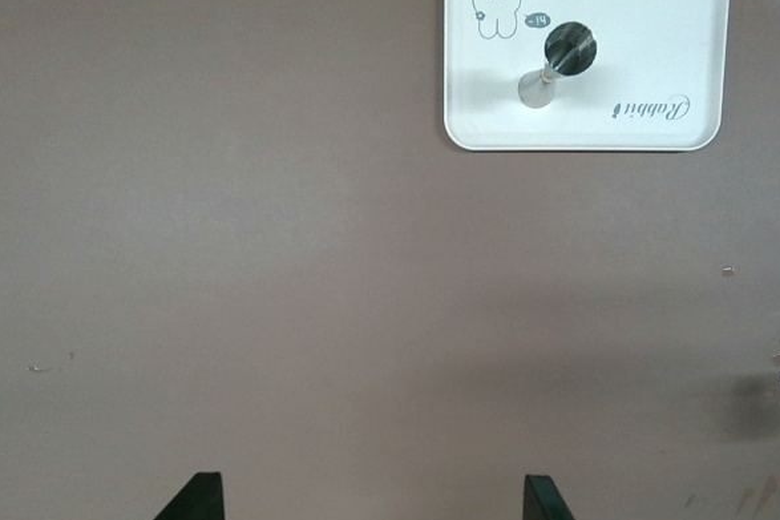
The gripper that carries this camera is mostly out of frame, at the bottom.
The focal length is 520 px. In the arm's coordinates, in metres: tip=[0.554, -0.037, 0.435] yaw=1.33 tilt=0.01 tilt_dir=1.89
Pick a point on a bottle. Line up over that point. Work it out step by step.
Bottle: pixel (557, 60)
Where the gripper would land: (394, 333)
Error right in the picture ~ 0.153 m
Error up in the picture ~ 0.257 m
Picture right, in the arm's axes = (cos(yaw), sin(yaw)) = (cos(1.33), sin(1.33)) = (0.238, 0.971)
Picture up, in the arm's axes = (-sin(yaw), cos(yaw)) = (-0.971, 0.238)
Move = error right * picture right + error up * picture up = 0.153 * (0.238, 0.971) + 0.257 * (-0.971, 0.238) = (-0.213, 0.210) m
Goal = tip + move = (0.554, -0.037) + (-0.213, 0.210) = (0.341, 0.173) m
Length of the move = sqrt((-0.213)**2 + 0.210**2) = 0.299 m
Lined up to begin with (within 0.02 m)? 0.299 >= 0.02, so no
